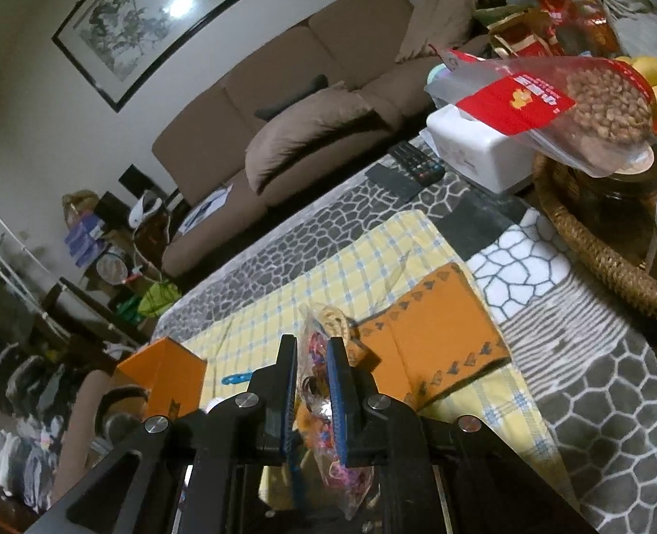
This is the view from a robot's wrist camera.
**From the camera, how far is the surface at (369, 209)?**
roughly 51 centimetres

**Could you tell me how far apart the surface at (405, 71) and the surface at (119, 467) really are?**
roughly 139 centimetres

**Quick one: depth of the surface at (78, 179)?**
roughly 154 centimetres

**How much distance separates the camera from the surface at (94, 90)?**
roughly 125 centimetres

